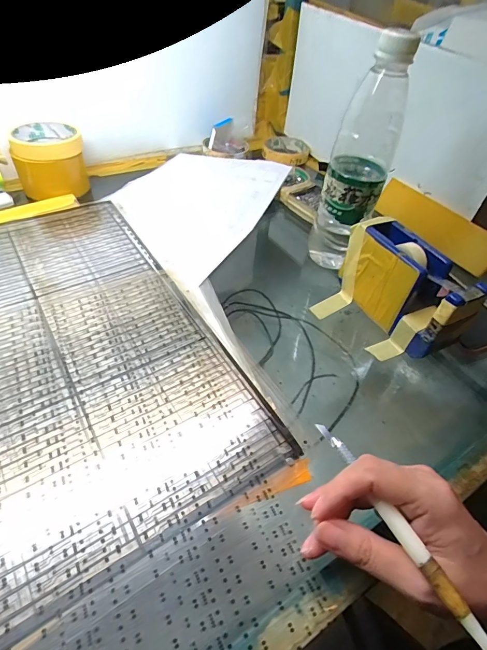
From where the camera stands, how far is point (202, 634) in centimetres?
20.0

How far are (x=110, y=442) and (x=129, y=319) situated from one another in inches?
5.11

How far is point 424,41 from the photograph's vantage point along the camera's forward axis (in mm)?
543

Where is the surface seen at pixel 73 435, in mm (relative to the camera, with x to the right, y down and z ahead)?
(-127, 82, 272)

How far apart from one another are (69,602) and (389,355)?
0.317 metres

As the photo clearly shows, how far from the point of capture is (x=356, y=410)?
0.508m

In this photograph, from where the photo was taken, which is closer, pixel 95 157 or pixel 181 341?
pixel 181 341

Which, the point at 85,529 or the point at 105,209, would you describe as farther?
the point at 105,209

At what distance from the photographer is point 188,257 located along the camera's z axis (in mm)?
443

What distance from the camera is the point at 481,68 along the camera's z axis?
44.9 cm

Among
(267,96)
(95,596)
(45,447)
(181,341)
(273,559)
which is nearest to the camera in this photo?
(95,596)

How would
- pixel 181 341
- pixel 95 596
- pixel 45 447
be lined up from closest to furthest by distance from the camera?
pixel 95 596, pixel 45 447, pixel 181 341

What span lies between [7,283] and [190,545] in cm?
32.4

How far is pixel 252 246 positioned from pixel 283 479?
786 mm

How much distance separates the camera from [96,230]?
18.27 inches

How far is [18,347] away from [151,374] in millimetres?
124

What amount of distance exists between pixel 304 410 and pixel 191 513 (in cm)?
28.9

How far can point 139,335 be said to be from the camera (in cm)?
34.8

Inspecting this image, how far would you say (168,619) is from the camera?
0.665 ft

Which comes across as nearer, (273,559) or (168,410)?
(273,559)

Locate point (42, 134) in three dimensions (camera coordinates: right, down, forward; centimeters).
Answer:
(-28.8, -27.3, 52.4)

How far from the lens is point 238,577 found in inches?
8.59

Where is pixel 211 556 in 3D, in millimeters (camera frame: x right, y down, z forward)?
(-20, 142, 225)
